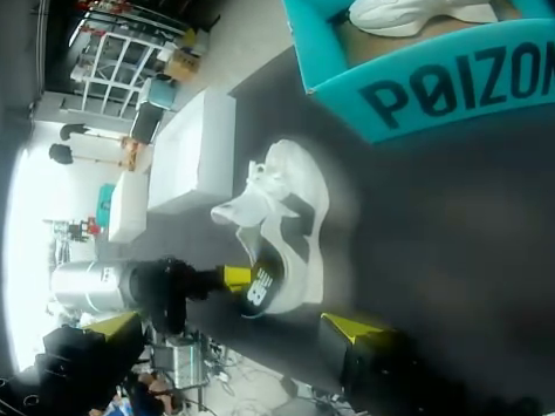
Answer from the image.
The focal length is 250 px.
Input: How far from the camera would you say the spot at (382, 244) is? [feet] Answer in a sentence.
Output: In camera coordinates, the spot at (382, 244) has a depth of 1.1 feet.
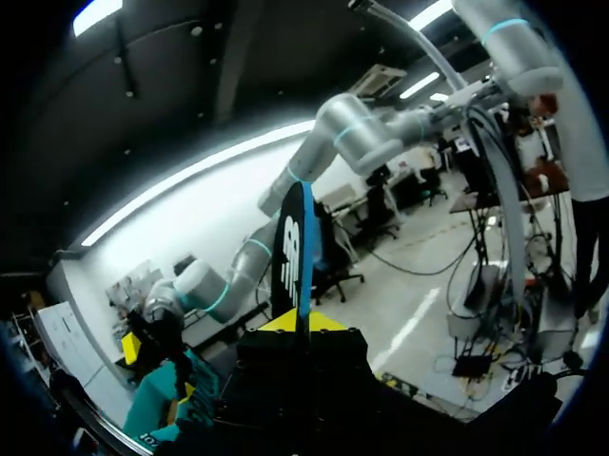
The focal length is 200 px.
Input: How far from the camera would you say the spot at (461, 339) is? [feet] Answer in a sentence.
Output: In camera coordinates, the spot at (461, 339) has a depth of 2.2 feet.
